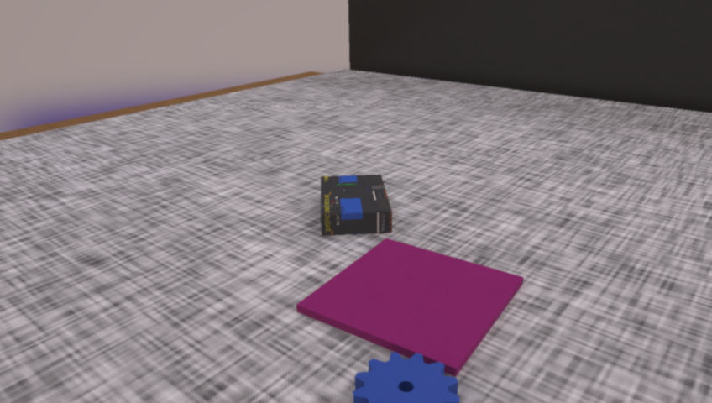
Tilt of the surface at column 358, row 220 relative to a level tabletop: 90°
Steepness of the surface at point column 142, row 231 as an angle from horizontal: 0°
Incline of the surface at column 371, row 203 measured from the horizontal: 0°
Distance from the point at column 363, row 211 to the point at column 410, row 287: 8 centimeters
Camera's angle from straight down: 67°
